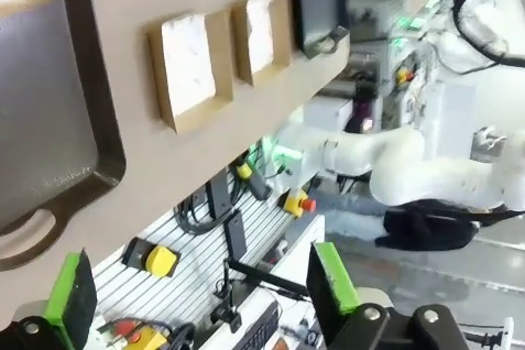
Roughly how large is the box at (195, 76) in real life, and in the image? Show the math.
Real span ≈ 15.2 cm
Edge pixels: (187, 14), (202, 123)
Span in pixels = √((202 - 187)² + (123 - 14)²) = 110 px
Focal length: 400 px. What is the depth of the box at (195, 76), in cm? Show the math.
Distance from the camera = focal length × real span / span in pixels = 400 × 15.2 / 110 = 55.3 cm
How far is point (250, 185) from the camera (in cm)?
97.2
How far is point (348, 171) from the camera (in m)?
0.999
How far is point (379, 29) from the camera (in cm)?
210.2
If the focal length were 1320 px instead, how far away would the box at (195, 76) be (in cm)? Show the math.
Distance from the camera = focal length × real span / span in pixels = 1320 × 15.2 / 110 = 182.4 cm
